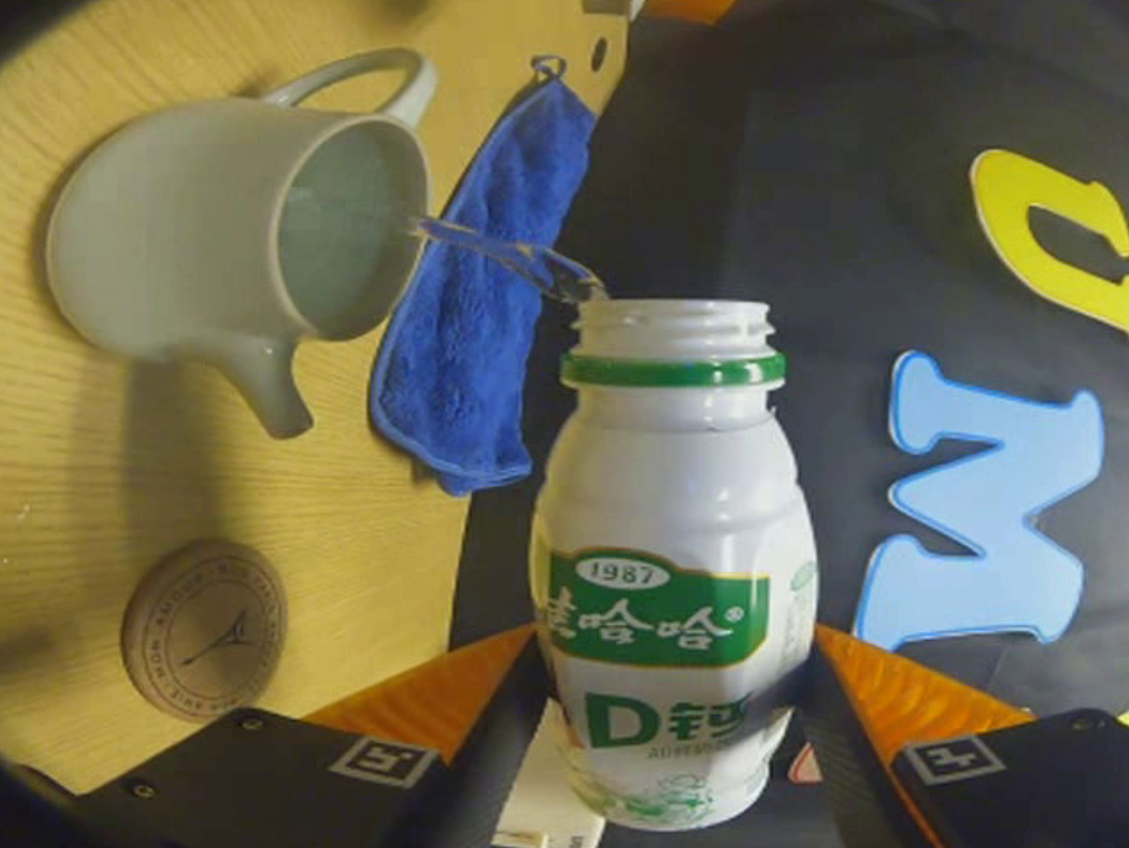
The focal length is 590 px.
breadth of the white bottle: 5.6 cm
